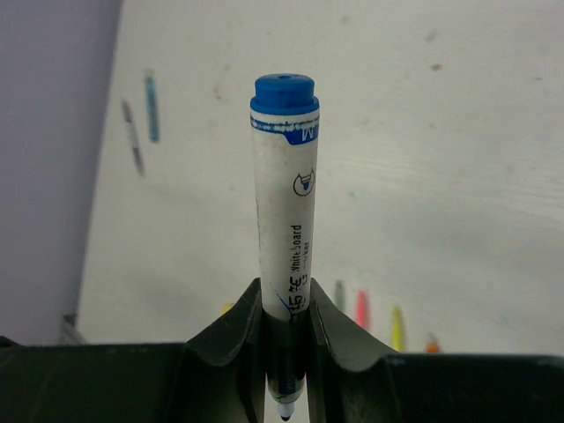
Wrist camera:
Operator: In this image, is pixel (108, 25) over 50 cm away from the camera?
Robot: yes
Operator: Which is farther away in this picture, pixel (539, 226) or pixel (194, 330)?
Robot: pixel (194, 330)
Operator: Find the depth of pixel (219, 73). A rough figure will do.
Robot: 43 cm
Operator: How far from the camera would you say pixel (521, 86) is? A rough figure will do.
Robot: 24 cm
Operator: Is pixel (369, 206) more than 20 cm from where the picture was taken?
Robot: yes
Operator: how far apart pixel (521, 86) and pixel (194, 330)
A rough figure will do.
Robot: 43 cm
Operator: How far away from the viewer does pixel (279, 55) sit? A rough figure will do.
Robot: 37 cm
